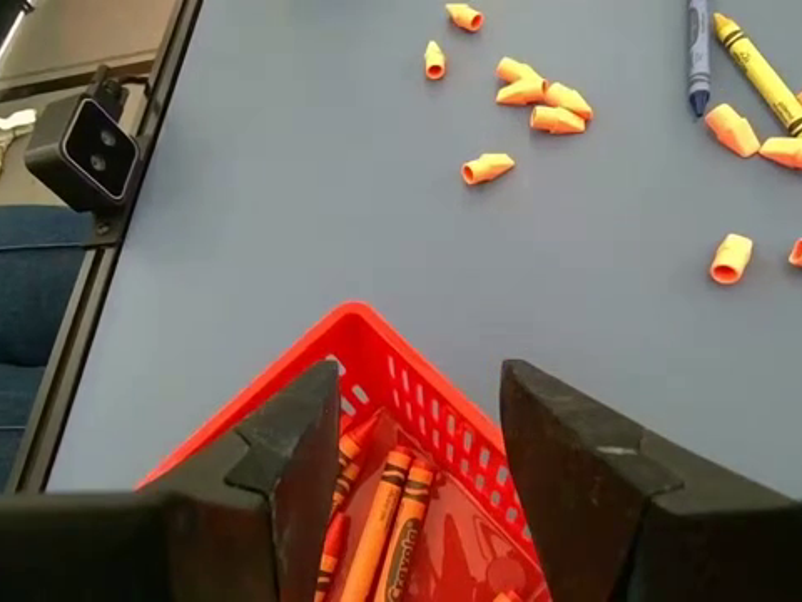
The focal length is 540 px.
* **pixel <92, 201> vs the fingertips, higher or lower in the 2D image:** higher
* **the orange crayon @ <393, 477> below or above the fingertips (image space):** below
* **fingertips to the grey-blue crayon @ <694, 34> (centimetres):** 15.0 right; 8.5 up; 20.2 forward
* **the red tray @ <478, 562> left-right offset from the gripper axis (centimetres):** 2.6 right
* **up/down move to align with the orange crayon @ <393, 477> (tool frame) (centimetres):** 7.1 down
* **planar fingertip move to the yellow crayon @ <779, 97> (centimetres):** 16.8 right; 5.6 up
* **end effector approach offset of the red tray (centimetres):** 4.5
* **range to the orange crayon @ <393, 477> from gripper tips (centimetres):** 9.5
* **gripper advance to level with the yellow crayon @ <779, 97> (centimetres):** 15.6
